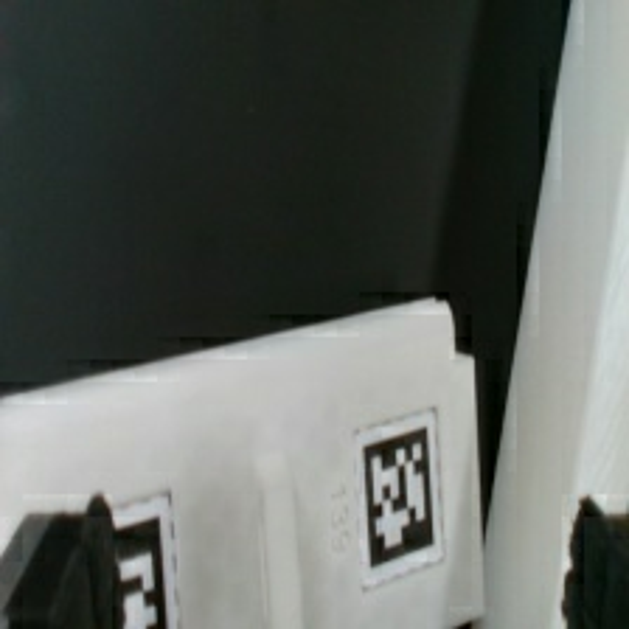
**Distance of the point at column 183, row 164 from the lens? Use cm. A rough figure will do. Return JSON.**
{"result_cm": 12}

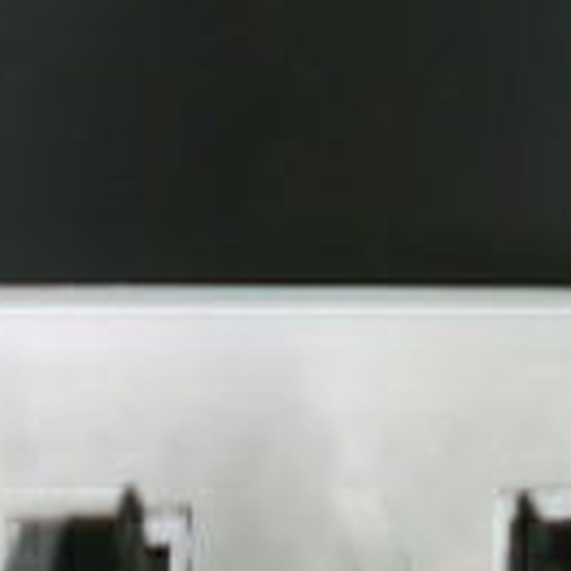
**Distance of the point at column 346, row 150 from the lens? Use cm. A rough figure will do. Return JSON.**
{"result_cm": 12}

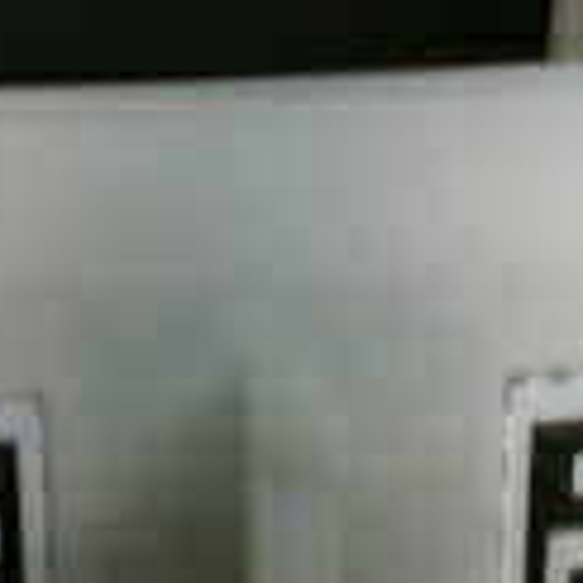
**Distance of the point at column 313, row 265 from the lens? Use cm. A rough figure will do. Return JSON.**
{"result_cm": 11}

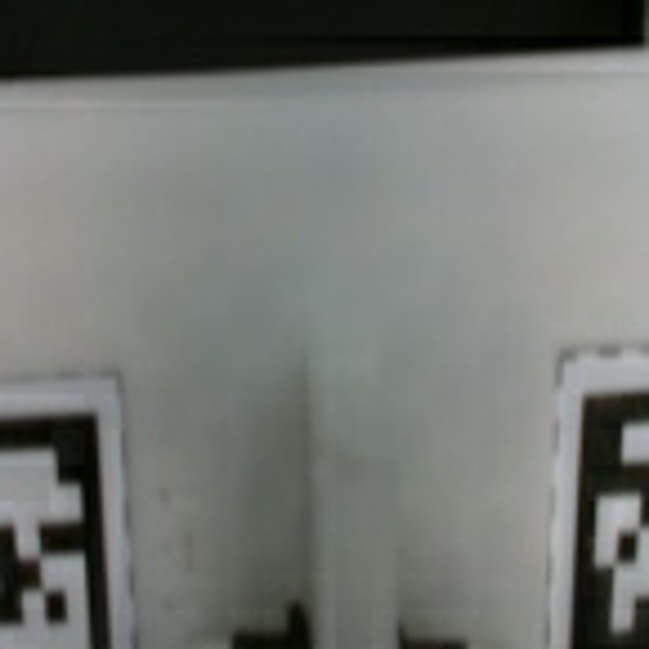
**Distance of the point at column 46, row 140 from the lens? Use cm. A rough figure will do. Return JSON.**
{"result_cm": 8}

